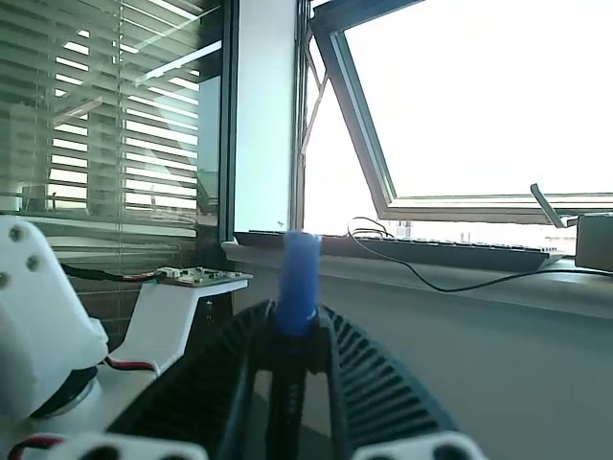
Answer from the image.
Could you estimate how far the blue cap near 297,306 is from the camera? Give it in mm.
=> About 121 mm.
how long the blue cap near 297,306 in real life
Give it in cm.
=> About 2.9 cm.
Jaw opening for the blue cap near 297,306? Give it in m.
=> About 0.010 m.
